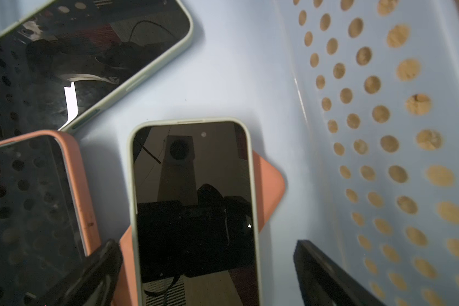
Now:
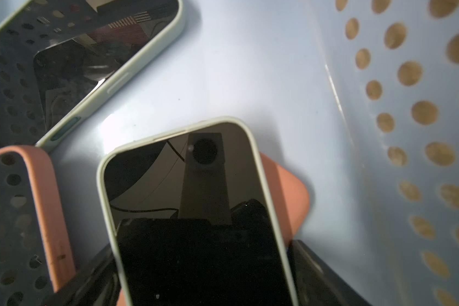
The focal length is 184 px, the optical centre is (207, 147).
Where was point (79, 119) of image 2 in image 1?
[98, 111]
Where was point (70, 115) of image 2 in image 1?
[93, 107]
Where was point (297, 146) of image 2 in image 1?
[274, 137]
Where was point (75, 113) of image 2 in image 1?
[97, 106]
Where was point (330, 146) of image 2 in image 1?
[296, 138]
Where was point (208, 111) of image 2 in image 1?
[209, 109]
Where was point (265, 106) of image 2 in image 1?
[252, 107]
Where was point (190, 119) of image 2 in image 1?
[195, 114]
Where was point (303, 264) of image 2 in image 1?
on the gripper
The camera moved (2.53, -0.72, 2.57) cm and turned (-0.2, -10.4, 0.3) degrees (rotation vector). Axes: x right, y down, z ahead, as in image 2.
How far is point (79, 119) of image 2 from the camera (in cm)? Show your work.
Same point in image 1: (98, 111)
Lens distortion: small
Without the rotation = (98, 111) rotated by (0.2, 10.4, -0.3) degrees = (139, 114)
Parallax in x = 139 − 79 = 60 px
Pixels from centre = 139 − 207 = -68 px
Depth = (focal length × move right − pixels from centre × move ahead) / parallax = (184 × 2.53 − (-68) × 2.57) / 60 = (465.52 − (-174.76)) / 60 = 640.28 / 60 = 10.7 cm
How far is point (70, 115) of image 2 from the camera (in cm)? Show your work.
Same point in image 1: (93, 107)
Lens distortion: small
Without the rotation = (93, 107) rotated by (0.2, 10.4, -0.3) degrees = (135, 110)
Parallax in x = 135 − 70 = 65 px
Pixels from centre = 135 − 207 = -72 px
Depth = (focal length × move right − pixels from centre × move ahead) / parallax = (184 × 2.53 − (-72) × 2.57) / 65 = (465.52 − (-185.04)) / 65 = 650.56 / 65 = 10.0 cm
